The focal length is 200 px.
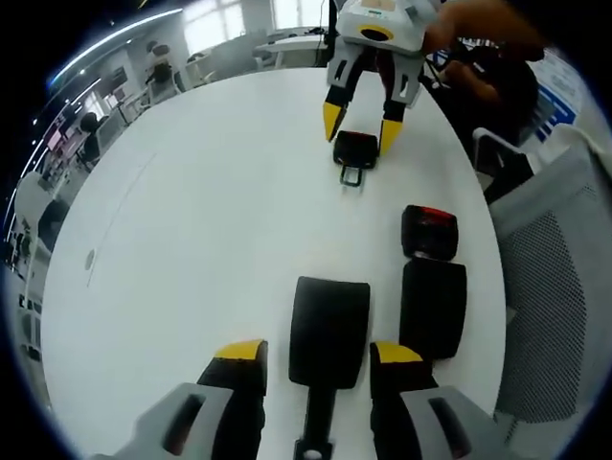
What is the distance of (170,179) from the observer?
0.785 ft

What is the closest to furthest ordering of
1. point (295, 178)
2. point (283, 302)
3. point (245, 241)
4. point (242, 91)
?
point (283, 302) < point (245, 241) < point (295, 178) < point (242, 91)

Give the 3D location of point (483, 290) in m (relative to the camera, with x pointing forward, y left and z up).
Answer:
(0.134, -0.171, -0.056)

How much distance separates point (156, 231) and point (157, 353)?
137 millimetres

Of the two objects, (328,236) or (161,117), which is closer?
(328,236)

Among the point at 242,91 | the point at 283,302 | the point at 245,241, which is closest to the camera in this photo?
the point at 283,302

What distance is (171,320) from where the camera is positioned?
14.1 centimetres

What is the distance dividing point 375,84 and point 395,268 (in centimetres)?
44.1

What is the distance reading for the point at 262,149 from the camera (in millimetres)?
246

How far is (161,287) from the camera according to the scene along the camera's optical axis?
6.20 inches

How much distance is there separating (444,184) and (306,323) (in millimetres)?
221

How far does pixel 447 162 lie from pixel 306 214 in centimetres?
21.4

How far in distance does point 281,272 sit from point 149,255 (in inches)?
6.17

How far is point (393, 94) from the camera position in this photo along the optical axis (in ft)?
0.535

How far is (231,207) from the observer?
7.87 inches

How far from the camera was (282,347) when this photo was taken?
0.132 meters

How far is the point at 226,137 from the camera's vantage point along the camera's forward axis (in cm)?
27.3

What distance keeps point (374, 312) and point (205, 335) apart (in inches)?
5.43

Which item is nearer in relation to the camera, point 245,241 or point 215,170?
point 245,241

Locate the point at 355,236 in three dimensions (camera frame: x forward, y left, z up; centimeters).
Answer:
(17.4, -4.3, -0.5)

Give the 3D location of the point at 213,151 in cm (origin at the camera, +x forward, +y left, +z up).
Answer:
(25.7, 13.4, 11.4)

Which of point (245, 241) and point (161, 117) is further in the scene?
point (161, 117)

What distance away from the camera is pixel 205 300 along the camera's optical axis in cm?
15.2
